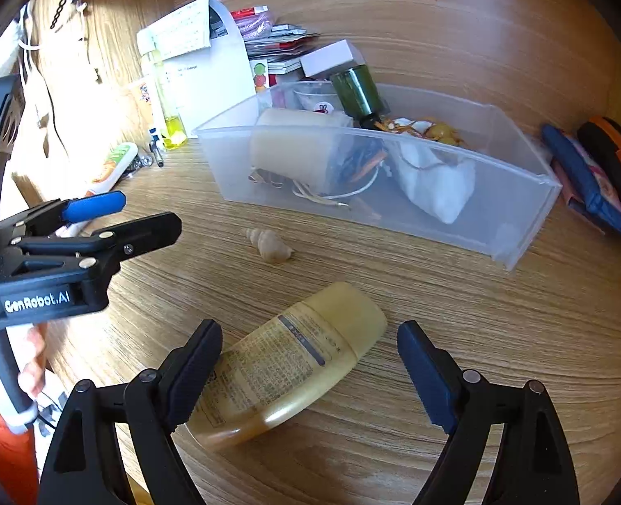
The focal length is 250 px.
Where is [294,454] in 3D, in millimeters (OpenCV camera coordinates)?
(-7, 91, 87)

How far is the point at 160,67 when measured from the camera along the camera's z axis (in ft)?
0.792

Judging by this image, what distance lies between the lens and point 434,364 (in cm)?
7.3

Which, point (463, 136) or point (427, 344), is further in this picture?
point (463, 136)

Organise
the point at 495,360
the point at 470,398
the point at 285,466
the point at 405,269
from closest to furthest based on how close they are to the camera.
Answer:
the point at 470,398
the point at 285,466
the point at 495,360
the point at 405,269

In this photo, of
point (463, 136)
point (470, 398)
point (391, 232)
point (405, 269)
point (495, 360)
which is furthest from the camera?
point (463, 136)

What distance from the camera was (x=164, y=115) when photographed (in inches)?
11.56

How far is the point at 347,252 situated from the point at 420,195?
60 mm

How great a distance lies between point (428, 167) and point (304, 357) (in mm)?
115

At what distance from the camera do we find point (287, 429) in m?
0.096

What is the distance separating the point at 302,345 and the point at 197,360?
0.140 ft

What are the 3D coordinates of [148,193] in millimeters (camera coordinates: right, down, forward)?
(-193, -71, 252)

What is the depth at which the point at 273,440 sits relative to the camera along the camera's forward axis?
0.303 ft

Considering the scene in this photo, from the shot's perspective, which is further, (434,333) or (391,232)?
(391,232)

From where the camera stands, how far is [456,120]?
20.9 centimetres

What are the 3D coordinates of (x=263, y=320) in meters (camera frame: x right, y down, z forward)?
(-0.027, 0.038, 0.137)

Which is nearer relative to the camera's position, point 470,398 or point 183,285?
point 470,398

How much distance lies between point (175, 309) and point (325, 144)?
0.140 m

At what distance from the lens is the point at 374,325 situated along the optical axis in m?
0.110

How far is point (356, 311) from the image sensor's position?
0.367 ft

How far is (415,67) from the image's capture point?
27.1 centimetres

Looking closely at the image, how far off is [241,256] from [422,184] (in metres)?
0.126

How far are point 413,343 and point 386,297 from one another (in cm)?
5.1
